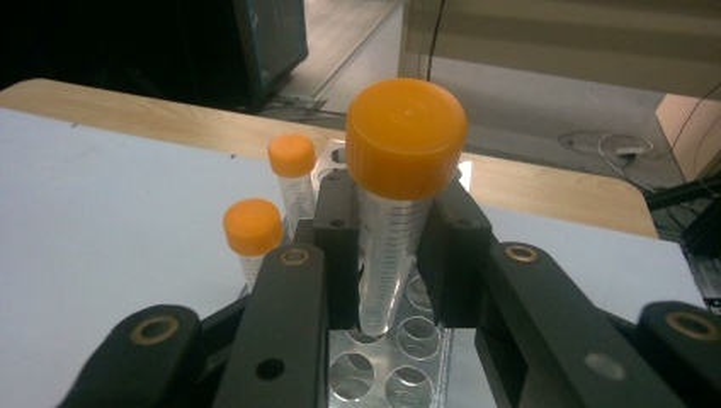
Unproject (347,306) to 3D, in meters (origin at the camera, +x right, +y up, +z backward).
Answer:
(-0.003, -0.022, -0.080)

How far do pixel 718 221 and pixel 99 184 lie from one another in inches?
57.92

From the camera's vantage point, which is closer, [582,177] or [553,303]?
[553,303]

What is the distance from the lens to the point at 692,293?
0.869 ft

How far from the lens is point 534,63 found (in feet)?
4.237

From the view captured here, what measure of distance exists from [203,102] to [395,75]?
41.05 inches

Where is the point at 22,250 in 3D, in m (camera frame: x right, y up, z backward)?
(-0.262, -0.037, -0.285)

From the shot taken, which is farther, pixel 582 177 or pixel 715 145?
pixel 715 145

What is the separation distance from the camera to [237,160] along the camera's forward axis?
36.7 cm

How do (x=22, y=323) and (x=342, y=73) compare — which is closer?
(x=22, y=323)

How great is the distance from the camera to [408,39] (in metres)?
1.398

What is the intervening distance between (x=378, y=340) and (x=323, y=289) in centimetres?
10.4

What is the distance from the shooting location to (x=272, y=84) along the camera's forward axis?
5.701 ft

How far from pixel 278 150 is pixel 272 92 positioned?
1835 mm

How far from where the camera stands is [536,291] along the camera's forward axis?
0.206ft

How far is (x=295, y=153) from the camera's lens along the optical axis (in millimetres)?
166

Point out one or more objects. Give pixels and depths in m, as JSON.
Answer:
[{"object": "metal rack", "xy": [383, 371], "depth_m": 0.150}, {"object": "orange cap", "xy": [407, 135], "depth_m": 0.061}]

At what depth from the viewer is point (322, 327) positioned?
0.187 ft
